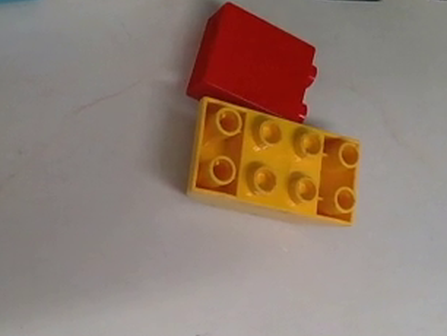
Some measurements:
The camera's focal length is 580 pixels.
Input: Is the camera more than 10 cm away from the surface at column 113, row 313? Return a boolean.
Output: true
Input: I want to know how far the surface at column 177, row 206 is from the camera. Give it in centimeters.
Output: 19.8 cm
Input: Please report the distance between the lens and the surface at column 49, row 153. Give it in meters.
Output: 0.181 m
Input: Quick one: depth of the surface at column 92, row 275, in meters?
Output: 0.181 m
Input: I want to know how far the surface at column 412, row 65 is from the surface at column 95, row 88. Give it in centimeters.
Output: 14.2 cm
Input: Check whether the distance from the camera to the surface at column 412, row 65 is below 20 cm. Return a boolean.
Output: false
